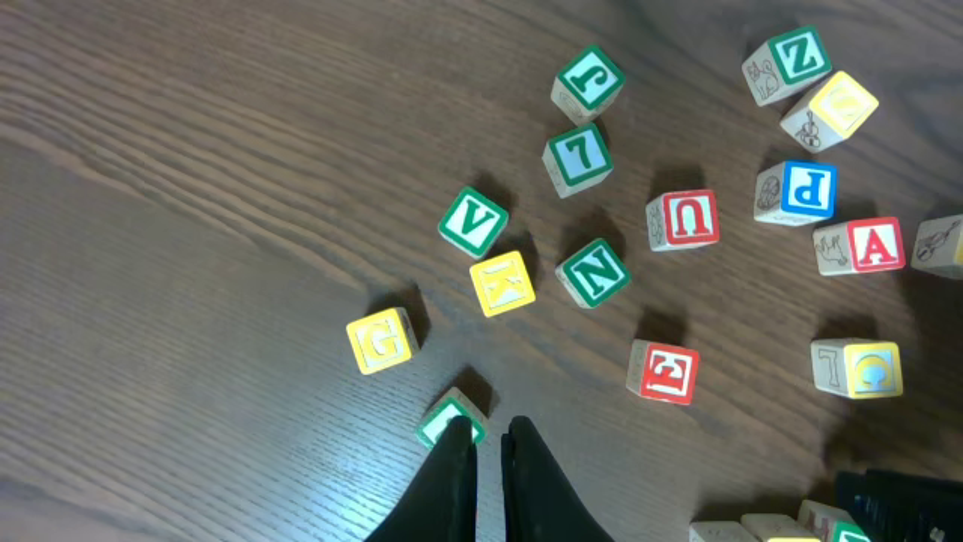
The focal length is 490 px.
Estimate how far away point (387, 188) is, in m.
0.308
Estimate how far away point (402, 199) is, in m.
0.308
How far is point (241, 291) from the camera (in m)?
0.306
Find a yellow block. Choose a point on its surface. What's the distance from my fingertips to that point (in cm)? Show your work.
Where the fingertips would meet: pixel (479, 444), depth ≈ 9.5 cm
Yellow block: pixel (500, 276), depth ≈ 27.3 cm
Ahead = object depth − fingertip depth = 27.3 − 9.5 = 17.8 cm
Right of the fingertips ≈ 1.0 cm
Down from the fingertips ≈ -3.1 cm
Total distance = √(ahead² + right² + down²) = √(17.8² + 1.0² + (-3.1)²) = 18.1 cm
